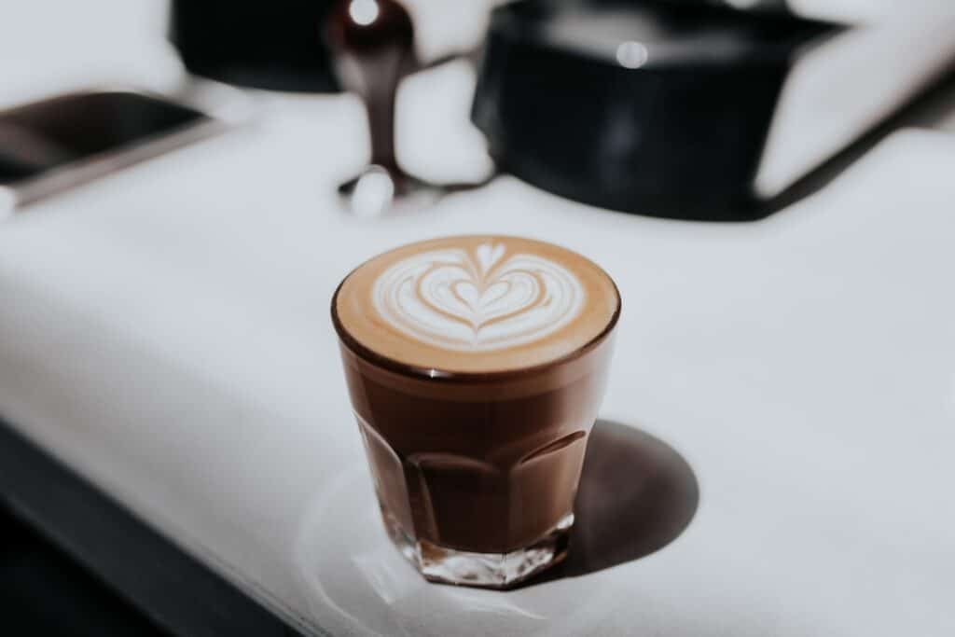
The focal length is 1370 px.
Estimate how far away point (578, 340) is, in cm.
34.1
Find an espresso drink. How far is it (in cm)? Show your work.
Position in the image: (477, 396)
Endpoints: (475, 236), (477, 583)
Apparent size = sqrt((477 - 475)^2 + (583 - 236)^2) = 347 px
True size: about 9.0 cm
Depth = focal length * true size / apparent size = 1370 * 9.0 / 347 = 35.5 cm
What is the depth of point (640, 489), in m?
0.397
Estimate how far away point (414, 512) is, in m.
0.369
